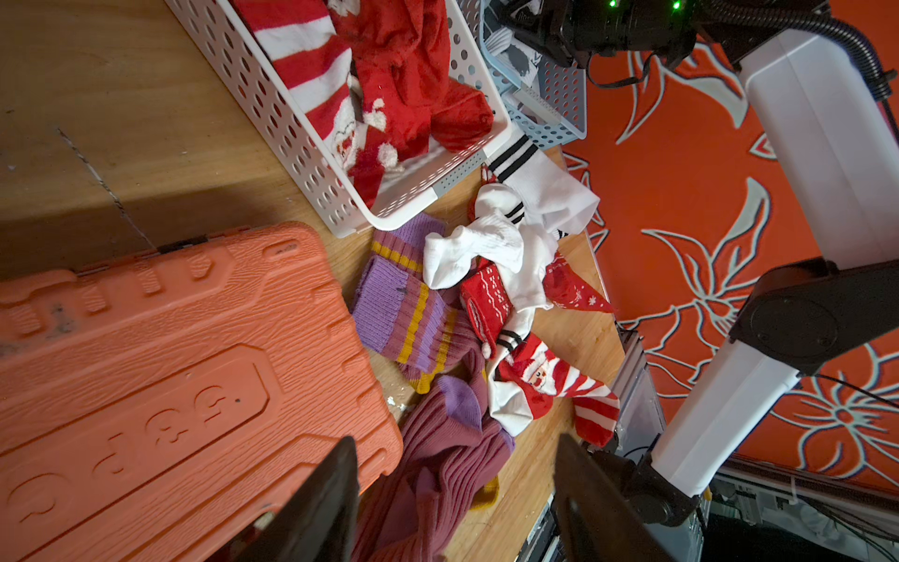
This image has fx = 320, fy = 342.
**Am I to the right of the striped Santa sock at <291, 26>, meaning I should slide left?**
yep

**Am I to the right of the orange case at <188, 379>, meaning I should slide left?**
yep

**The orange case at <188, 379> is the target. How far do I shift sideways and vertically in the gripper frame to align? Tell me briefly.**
The gripper should go 14.1 centimetres left and 3.5 centimetres down.

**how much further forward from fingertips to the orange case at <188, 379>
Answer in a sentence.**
Measured along the approach axis, the fingertips are short of the orange case at <188, 379> by 6.3 centimetres.

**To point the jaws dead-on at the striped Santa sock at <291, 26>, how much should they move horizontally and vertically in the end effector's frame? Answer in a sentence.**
It's 10.6 centimetres left and 12.9 centimetres up in the gripper's frame.

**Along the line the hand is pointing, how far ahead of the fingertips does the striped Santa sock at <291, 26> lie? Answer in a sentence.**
The axial distance from the jaws to the striped Santa sock at <291, 26> is 18.7 centimetres.

